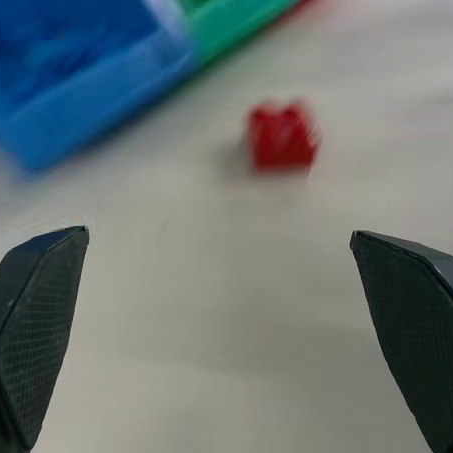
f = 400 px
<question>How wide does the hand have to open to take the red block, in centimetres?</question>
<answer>My estimate is 3.5 centimetres.</answer>
